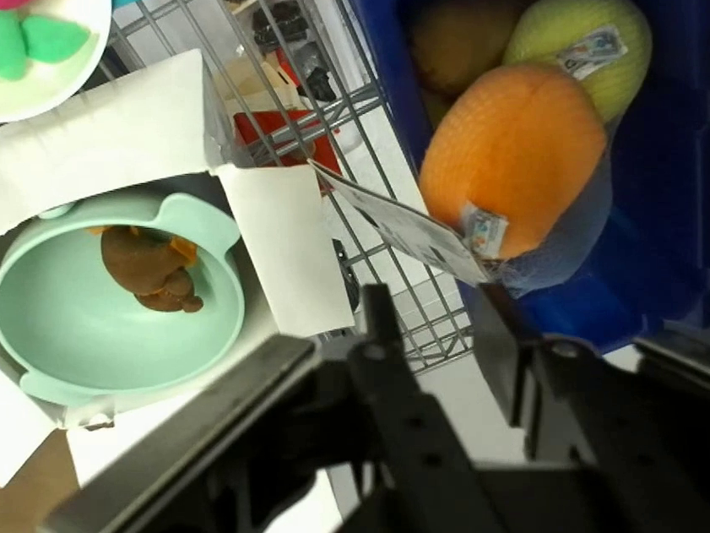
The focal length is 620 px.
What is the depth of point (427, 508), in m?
0.076
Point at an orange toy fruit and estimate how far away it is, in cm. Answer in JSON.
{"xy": [512, 160], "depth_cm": 22.1}
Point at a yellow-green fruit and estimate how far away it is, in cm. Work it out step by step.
Location: (595, 22)
Edge pixels: (528, 9), (645, 78)
Span in the image = √((645 - 528)² + (78 - 9)²) = 136 px
Physical span ≈ 5.7 cm
Depth = focal length × physical span / span in the image = 620 × 5.7 / 136 = 26.0 cm
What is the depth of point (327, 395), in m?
0.116
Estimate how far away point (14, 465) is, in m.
0.331
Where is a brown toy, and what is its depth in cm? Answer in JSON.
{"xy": [143, 266], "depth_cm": 29.8}
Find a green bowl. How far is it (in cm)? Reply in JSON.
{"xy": [88, 347], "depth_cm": 33.9}
